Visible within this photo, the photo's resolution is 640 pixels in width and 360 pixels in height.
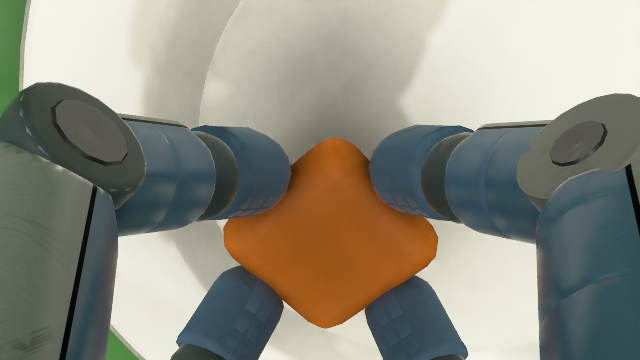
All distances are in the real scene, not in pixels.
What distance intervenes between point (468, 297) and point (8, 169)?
0.17 metres

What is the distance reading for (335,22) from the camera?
165mm

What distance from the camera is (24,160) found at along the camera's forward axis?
0.244 feet

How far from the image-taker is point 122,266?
7.50 inches

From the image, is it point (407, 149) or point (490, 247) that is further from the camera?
point (490, 247)

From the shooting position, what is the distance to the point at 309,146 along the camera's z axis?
183 mm

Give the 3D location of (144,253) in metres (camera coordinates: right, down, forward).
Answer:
(-0.057, 0.024, 0.189)

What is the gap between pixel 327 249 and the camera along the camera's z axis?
0.489 feet

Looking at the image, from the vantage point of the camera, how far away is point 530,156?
91mm

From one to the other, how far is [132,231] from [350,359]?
141 millimetres

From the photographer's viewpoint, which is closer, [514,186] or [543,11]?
[514,186]

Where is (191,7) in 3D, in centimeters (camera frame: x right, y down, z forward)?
(-3.5, -4.6, 15.6)

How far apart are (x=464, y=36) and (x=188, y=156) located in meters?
0.10

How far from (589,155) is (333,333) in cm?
15.5

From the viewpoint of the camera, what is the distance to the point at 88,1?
0.15 metres

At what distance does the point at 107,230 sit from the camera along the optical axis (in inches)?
3.01

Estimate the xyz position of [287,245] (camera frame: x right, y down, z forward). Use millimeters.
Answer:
(-8, 17, 149)

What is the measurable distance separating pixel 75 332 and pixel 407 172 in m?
0.08

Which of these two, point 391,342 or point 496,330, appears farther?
point 496,330

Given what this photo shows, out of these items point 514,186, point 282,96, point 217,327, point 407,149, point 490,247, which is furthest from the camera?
point 490,247

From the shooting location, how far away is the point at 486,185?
3.91 inches

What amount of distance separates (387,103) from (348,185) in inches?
1.78

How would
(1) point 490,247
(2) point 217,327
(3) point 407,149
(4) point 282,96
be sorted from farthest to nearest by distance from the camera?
(1) point 490,247
(4) point 282,96
(2) point 217,327
(3) point 407,149
